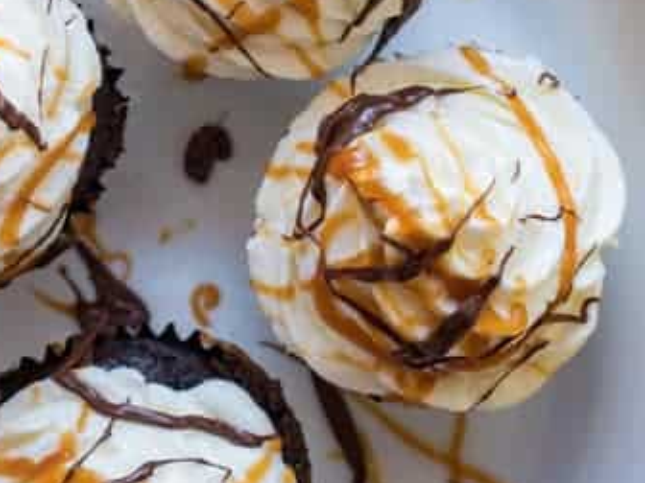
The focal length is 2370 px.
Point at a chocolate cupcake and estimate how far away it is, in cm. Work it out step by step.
Position in the image: (440, 230)
Edge pixels: (279, 338), (594, 123)
Span in pixels = sqrt((594 - 279)^2 + (338 - 123)^2) = 381 px
True span: about 7.4 cm
Distance from the camera = focal length * true span / span in pixels = 2370 * 7.4 / 381 = 46.0 cm
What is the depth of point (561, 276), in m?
0.46
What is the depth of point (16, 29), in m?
0.46
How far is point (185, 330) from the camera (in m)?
0.50
